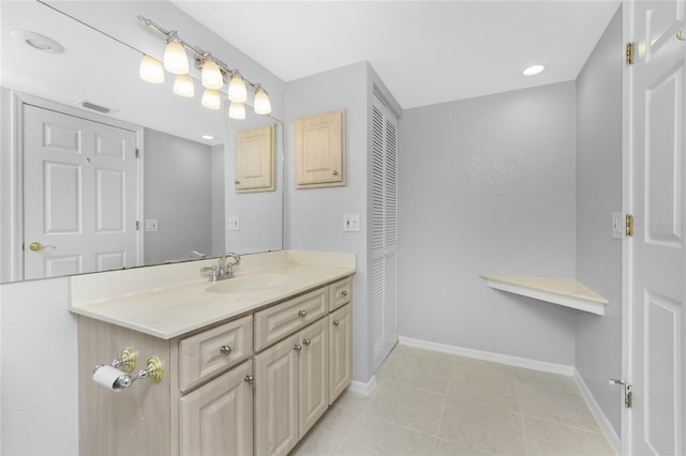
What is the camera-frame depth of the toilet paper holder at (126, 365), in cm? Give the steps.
Edges: (92, 378), (163, 363)
Actual size across the line of sight ~ 22.2 cm
Apparent size = sqrt((163 - 92)**2 + (378 - 363)**2) = 73 px
Focal length ~ 260 px
Distance from the camera = focal length * actual size / apparent size = 260 * 22.2 / 73 = 79.1 cm
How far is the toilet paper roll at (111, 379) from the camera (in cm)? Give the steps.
Edges: (92, 376), (122, 389)
Actual size across the line of sight ~ 9.4 cm
Apparent size = sqrt((122 - 92)**2 + (389 - 376)**2) = 33 px
Distance from the camera = focal length * actual size / apparent size = 260 * 9.4 / 33 = 74.1 cm
